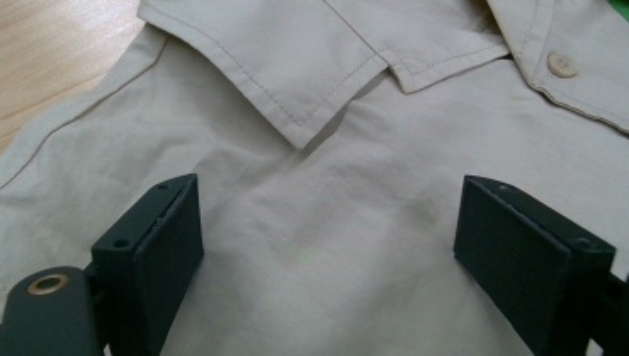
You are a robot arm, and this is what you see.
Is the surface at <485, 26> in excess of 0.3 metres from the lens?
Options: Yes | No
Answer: No
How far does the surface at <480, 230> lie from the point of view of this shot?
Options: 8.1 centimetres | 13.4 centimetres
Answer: 8.1 centimetres
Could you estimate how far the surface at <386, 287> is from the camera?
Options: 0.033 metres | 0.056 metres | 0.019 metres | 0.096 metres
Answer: 0.096 metres
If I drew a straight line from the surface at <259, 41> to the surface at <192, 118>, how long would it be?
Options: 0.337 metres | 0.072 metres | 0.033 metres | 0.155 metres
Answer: 0.033 metres
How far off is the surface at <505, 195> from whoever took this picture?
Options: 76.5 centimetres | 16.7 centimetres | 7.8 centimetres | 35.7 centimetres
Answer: 7.8 centimetres
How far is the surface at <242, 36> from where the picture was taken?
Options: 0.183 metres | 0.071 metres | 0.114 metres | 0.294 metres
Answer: 0.114 metres
